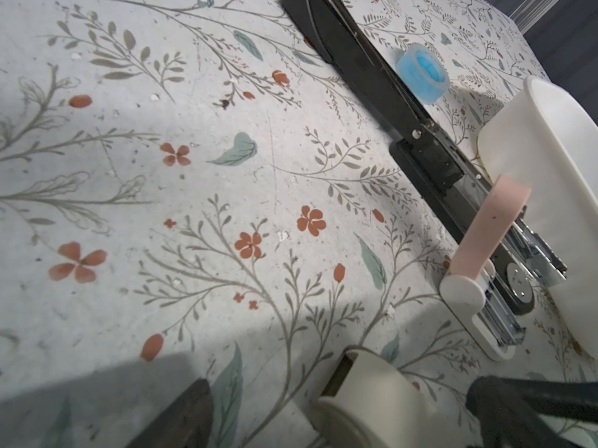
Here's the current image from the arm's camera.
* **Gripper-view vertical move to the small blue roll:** Up.
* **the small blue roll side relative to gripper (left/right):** Right.
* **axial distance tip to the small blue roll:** 230mm.
